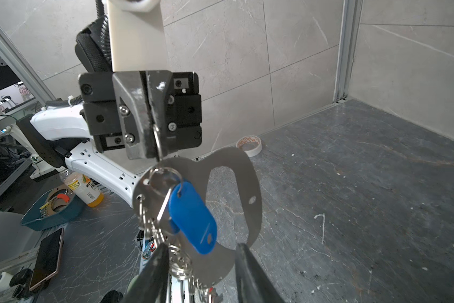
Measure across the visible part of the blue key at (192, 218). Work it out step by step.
Actual span ~ 1.7 cm
Opposite edges: (179, 228), (207, 209)
Span in pixels = sqrt((207 - 179)**2 + (228 - 209)**2) = 34 px
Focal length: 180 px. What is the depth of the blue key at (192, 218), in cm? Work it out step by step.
Depth = focal length * actual span / span in pixels = 180 * 1.7 / 34 = 9.0 cm
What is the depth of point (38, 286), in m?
0.50
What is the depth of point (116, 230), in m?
0.58
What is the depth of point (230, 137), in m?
0.79
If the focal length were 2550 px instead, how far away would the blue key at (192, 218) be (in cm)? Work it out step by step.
Depth = focal length * actual span / span in pixels = 2550 * 1.7 / 34 = 127.5 cm
